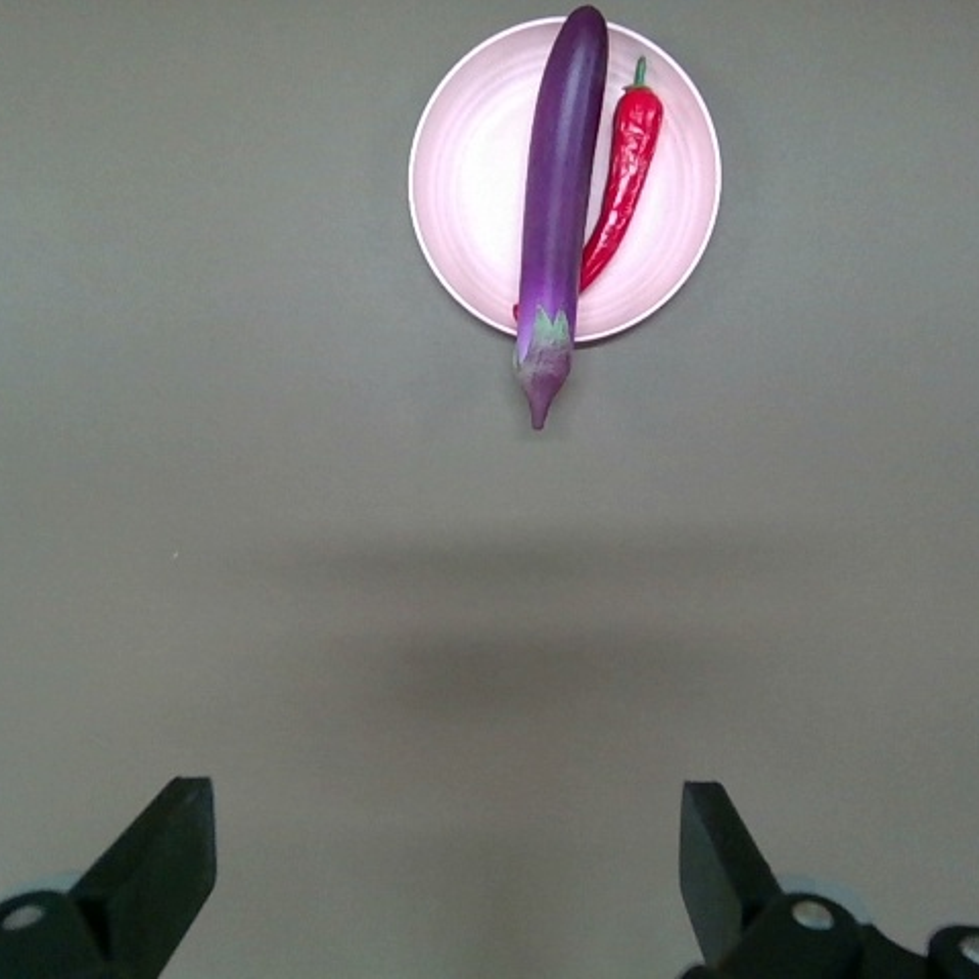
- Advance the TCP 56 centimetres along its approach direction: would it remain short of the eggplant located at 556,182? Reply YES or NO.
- NO
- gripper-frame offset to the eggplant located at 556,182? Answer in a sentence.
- Move the gripper 1.7 inches right, 8.6 inches up and 12.5 inches forward.
